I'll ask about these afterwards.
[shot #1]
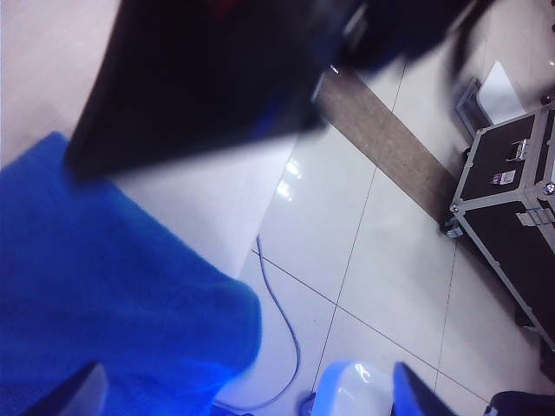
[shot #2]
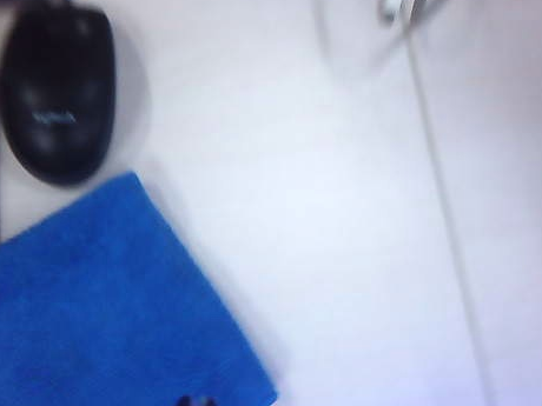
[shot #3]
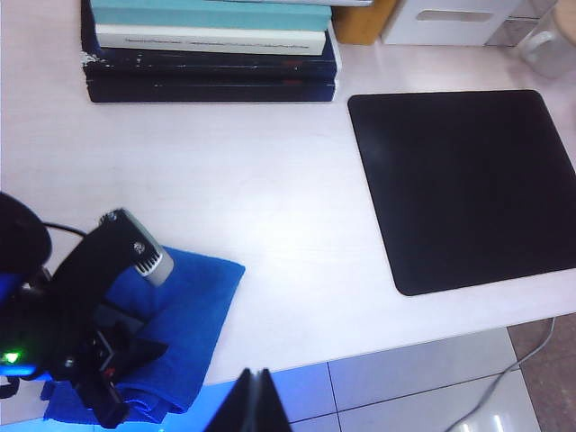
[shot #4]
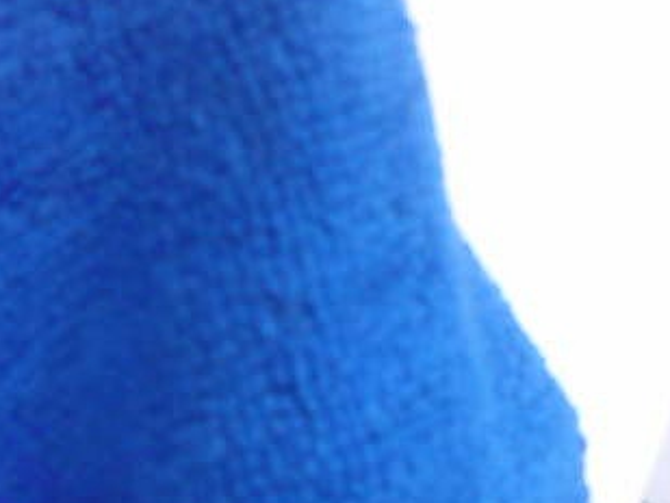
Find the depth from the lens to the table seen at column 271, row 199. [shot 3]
About 0.48 m.
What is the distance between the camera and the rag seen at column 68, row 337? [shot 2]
About 0.27 m.
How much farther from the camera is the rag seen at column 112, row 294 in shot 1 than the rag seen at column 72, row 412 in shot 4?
0.10 m.
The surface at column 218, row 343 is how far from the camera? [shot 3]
About 0.41 m.
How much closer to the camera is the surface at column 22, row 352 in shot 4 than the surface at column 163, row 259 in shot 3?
0.22 m.
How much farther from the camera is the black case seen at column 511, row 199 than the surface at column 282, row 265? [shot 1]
About 0.31 m.
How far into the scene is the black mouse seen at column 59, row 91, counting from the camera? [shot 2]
About 0.28 m.
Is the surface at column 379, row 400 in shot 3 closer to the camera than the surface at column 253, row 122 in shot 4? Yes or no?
No.
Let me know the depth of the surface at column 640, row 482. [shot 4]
About 0.14 m.
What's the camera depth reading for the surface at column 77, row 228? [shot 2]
About 0.28 m.
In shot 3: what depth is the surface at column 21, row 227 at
About 0.23 m.
